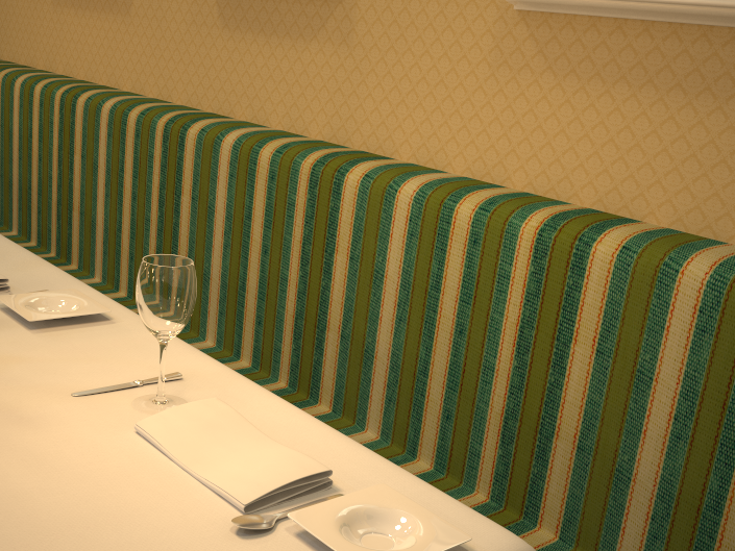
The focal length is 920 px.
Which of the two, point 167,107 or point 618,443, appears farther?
point 167,107

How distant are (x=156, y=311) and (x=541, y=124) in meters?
1.13

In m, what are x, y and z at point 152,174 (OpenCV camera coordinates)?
(-0.71, -0.33, 3.08)

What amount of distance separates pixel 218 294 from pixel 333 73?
29.6 inches

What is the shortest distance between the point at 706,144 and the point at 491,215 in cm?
46

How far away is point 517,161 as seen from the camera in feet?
7.17

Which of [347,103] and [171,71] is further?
[171,71]

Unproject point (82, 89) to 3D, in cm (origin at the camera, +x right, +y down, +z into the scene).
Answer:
(-106, -70, 351)

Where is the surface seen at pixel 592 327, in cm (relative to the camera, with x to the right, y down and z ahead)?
(45, 10, 185)

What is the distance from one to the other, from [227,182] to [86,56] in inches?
53.2

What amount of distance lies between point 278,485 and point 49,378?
511mm

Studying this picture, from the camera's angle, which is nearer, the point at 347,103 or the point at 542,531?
the point at 542,531

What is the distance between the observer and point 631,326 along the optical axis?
178 cm

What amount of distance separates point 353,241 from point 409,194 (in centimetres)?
23

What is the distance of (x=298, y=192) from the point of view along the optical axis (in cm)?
251

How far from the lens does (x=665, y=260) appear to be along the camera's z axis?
1734 millimetres

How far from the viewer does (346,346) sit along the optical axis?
2416 mm

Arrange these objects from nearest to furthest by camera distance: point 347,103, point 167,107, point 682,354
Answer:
point 682,354, point 347,103, point 167,107

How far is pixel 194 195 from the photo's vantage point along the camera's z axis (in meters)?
2.90

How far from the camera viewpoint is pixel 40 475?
116 cm

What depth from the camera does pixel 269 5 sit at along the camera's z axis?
9.30 feet

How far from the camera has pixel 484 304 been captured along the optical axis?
2.05 m

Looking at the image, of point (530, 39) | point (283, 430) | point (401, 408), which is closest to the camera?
point (283, 430)
